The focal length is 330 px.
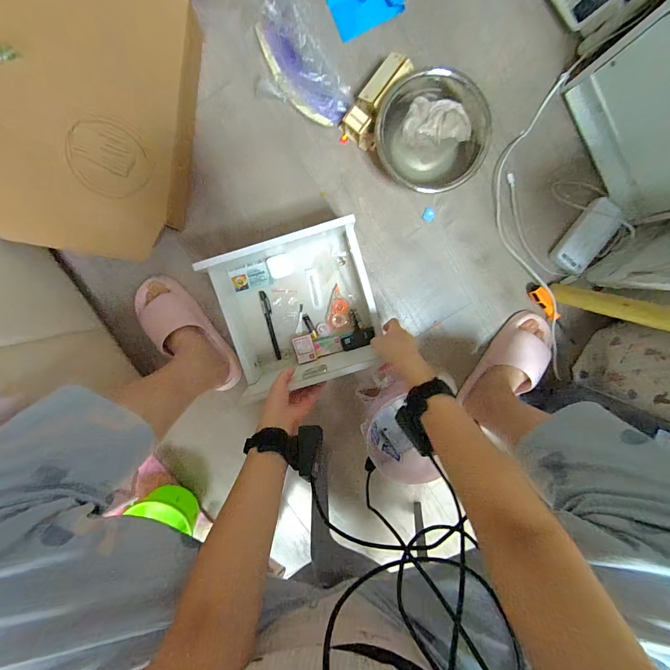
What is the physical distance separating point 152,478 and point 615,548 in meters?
0.798

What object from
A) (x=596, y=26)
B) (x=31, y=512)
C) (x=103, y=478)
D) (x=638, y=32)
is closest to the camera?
(x=31, y=512)

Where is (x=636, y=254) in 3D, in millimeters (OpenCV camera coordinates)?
(564, -151, 601)

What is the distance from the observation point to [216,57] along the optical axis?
0.609 metres

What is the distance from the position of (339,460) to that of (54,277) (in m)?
0.657

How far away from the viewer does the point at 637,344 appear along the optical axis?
0.593 m

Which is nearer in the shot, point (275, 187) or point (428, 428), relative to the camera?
point (428, 428)

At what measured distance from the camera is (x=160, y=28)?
0.510 metres

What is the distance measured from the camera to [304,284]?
666mm

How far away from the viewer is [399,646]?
0.318m

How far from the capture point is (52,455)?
0.327 meters

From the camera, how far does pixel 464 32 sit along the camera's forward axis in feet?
2.030

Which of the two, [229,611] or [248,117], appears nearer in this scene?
[229,611]

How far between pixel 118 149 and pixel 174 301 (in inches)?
10.33

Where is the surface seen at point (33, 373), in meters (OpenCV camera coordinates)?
(-0.421, 0.053, 0.468)

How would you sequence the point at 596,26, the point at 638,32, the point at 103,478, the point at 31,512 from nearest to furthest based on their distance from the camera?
the point at 31,512, the point at 103,478, the point at 638,32, the point at 596,26

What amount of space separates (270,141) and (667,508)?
75.8 centimetres

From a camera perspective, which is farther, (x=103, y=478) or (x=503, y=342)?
(x=503, y=342)

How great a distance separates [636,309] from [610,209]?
0.655 ft

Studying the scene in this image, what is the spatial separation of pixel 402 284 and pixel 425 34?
0.473 metres

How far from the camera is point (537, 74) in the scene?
633mm

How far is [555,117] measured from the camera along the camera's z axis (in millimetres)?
612

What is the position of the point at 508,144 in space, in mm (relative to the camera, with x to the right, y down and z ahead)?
(341, -375, 634)
